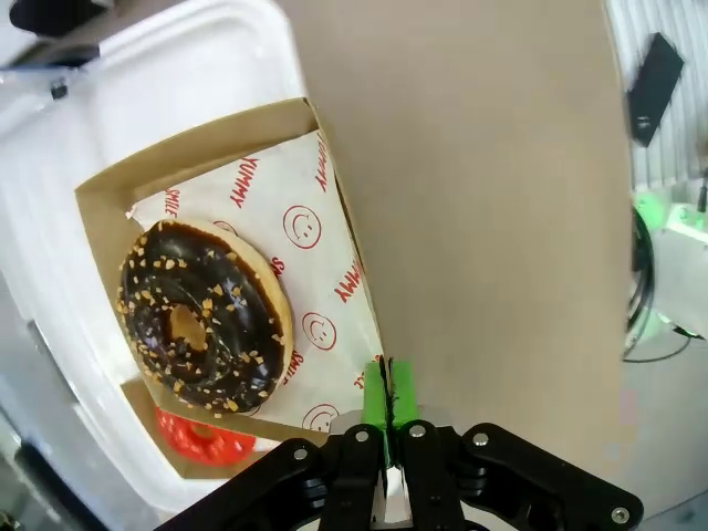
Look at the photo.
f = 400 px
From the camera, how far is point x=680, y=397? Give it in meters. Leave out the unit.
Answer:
0.603
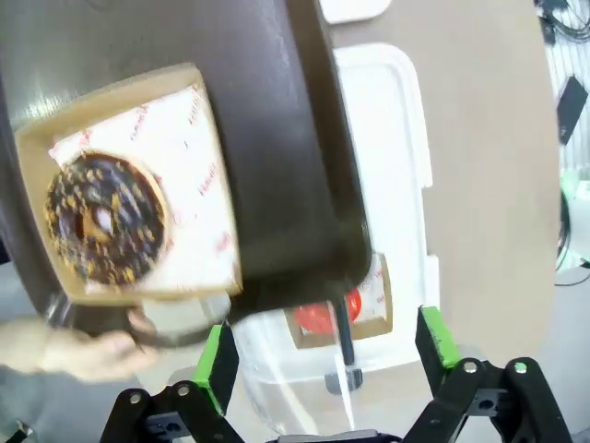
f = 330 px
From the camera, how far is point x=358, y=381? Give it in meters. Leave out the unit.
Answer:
0.478
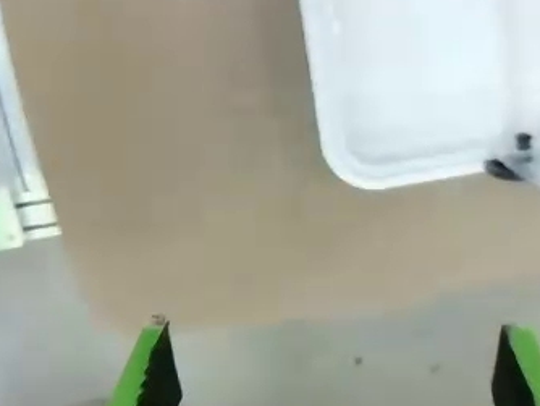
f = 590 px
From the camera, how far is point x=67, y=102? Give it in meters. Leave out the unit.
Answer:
0.462
